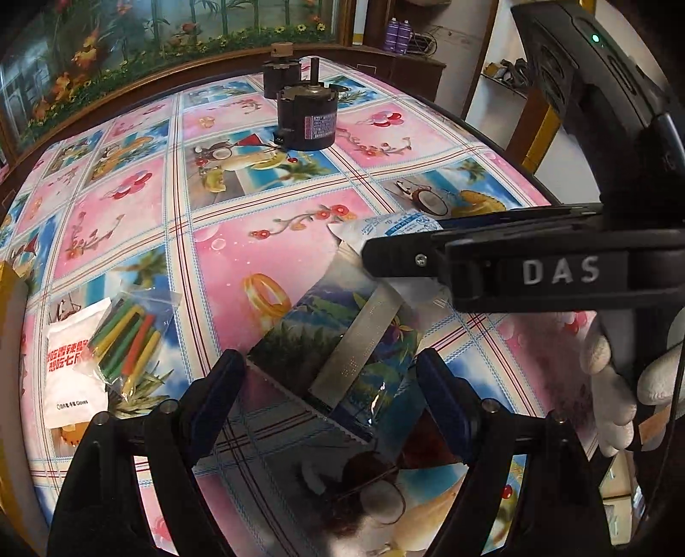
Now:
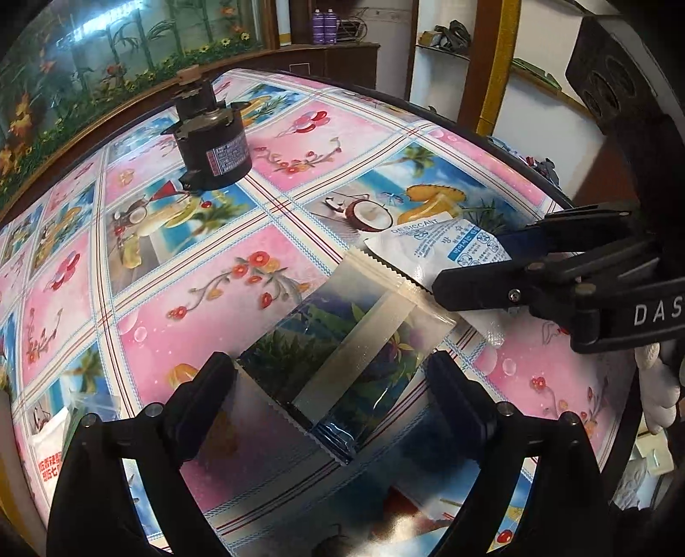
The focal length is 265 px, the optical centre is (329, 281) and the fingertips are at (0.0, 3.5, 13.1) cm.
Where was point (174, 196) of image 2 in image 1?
[260, 146]
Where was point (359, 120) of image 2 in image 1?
[428, 128]
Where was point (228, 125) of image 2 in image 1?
[329, 101]
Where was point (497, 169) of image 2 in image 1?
[533, 195]
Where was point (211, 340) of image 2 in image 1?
[290, 260]
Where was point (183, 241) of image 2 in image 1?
[270, 182]
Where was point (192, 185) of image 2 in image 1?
[284, 140]
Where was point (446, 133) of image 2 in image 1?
[497, 157]
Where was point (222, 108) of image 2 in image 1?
[321, 85]
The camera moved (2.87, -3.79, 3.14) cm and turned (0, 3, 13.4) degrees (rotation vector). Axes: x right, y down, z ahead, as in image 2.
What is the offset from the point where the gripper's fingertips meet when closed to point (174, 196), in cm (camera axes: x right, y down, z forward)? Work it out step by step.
Same point in image 1: (260, 146)
Lens distortion: too large to triangulate
Estimated depth ≈ 20.1 cm
Right of the camera ≈ -14.1 cm
Down from the camera ≈ -7.7 cm
Offset = (right, down, depth) − fingertips = (-14.1, -7.7, 20.1) − (0.0, 3.5, 13.1) = (-14.1, -11.2, 7.0) cm
If I closed now, would that point be between the fingertips? no
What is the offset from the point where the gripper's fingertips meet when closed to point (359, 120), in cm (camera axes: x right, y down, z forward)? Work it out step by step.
Same point in image 1: (428, 128)
Lens distortion: too large to triangulate
Estimated depth ≈ 24.0 cm
Right of the camera ≈ 3.2 cm
Down from the camera ≈ -16.9 cm
Offset = (right, down, depth) − fingertips = (3.2, -16.9, 24.0) − (0.0, 3.5, 13.1) = (3.2, -20.4, 10.9) cm
If I closed now, would that point be between the fingertips? no
